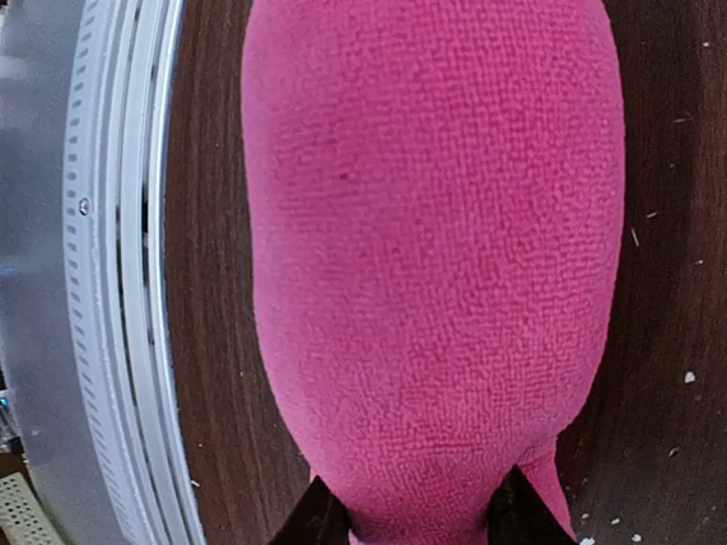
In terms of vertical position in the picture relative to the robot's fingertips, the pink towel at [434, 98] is further up.
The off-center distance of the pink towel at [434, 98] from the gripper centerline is 0.1 centimetres to the right.
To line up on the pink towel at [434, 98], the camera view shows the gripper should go up.
